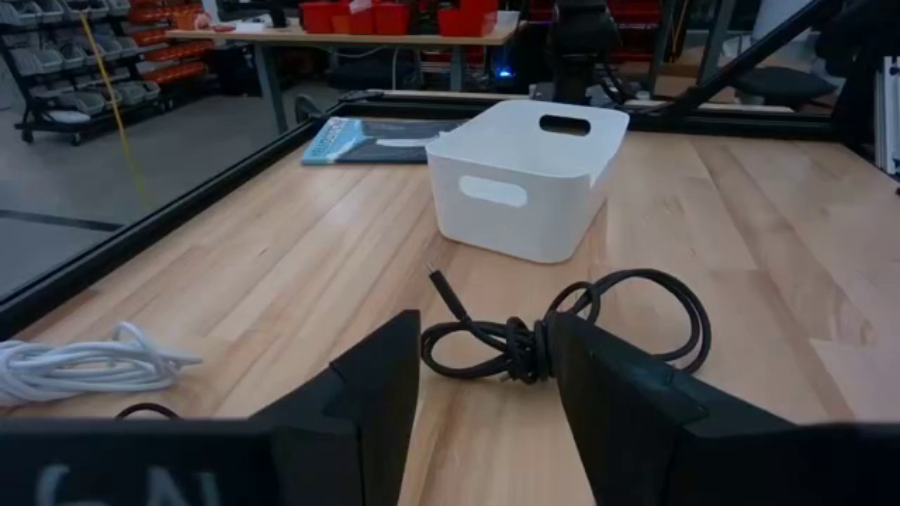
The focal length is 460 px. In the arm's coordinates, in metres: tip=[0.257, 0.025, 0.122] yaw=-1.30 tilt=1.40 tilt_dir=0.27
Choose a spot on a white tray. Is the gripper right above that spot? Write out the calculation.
White tray: at (528, 177)
Where the gripper would land: below the picture
Gap right in the picture ≈ 0.045 m
Gap up in the picture ≈ 0.253 m
Picture right, in the arm's axes = (cos(yaw), sin(yaw)) = (cos(-1.30), sin(-1.30)) = (0.267, -0.964)
Picture up, in the arm's axes = (-sin(yaw), cos(yaw)) = (0.964, 0.267)
Move = gap right × picture right + gap up × picture up = 0.045 × (0.267, -0.964) + 0.253 × (0.964, 0.267) = (0.256, 0.024) m
Goal = tip + move = (0.257, 0.025) + (0.256, 0.024) = (0.513, 0.049) m
Length of the move = √(0.256² + 0.024²) = 0.257 m
Lined up (within 0.02 m)? 0.257 ≥ 0.02, so no
